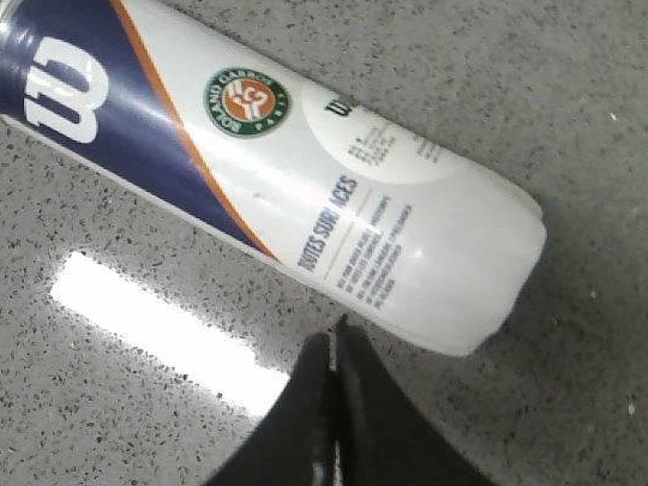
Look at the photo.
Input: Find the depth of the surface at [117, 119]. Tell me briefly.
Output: It's about 8.1 inches away.
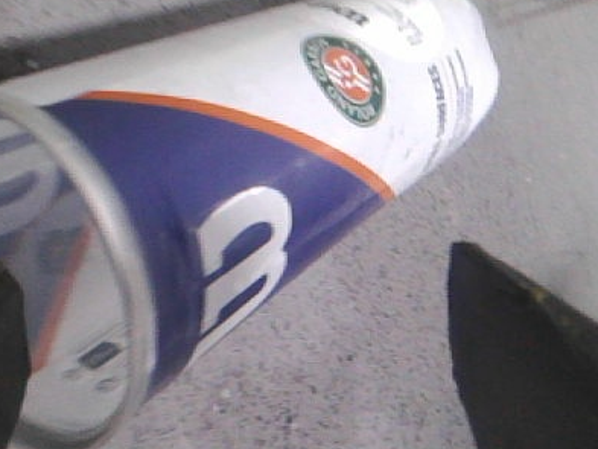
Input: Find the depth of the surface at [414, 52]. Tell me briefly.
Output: It's about 8.7 inches away.
